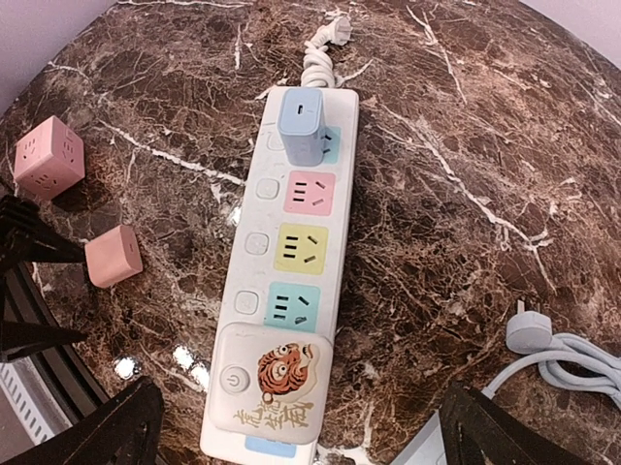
If this photo were printed on thin paper and viewed through the back against a light, would the white power strip near <277, 275> appear to the right or left of the pink cube socket near <50, 152>?
A) left B) right
A)
Suppose the image is cut down the middle and the two halves trade places. Would the pink cube socket near <50, 152> then sit in the left-hand half?
A) yes B) no
B)
